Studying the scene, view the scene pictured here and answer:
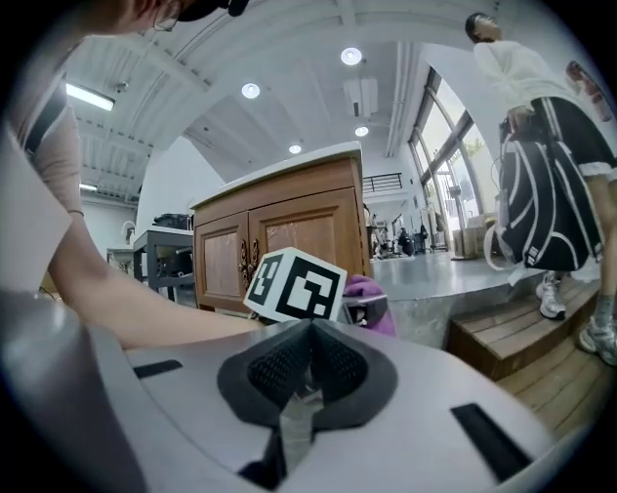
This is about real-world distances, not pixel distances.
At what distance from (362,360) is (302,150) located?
22.927 feet

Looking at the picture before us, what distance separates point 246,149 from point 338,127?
12.574 feet

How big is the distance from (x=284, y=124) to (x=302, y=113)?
762mm

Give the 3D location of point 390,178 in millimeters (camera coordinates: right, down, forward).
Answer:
(3447, -2878, 5353)

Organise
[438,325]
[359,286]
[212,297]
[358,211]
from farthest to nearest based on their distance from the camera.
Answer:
[438,325] > [212,297] > [358,211] > [359,286]

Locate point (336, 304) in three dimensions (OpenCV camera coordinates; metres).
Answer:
(0.026, 0.054, 0.131)

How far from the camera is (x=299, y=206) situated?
1.072ft

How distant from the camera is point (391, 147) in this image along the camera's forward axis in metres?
4.870

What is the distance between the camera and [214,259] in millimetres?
433

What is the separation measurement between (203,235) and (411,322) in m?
0.975

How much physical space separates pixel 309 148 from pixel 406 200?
4.535 metres

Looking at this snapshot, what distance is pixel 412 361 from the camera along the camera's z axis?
0.160 feet

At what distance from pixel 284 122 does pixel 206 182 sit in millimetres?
3422

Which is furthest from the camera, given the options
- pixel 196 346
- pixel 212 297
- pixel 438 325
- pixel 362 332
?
pixel 438 325

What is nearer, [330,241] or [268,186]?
[330,241]

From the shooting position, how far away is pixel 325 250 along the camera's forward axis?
0.310 meters

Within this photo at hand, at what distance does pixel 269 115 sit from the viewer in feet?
12.963

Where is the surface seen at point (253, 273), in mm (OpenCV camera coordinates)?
(-140, 69, 359)

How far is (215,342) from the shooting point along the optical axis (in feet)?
0.223

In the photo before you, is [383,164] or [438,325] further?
[383,164]

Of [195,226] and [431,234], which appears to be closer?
[195,226]

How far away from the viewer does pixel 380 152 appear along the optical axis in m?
5.402

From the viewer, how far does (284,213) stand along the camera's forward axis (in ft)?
1.114
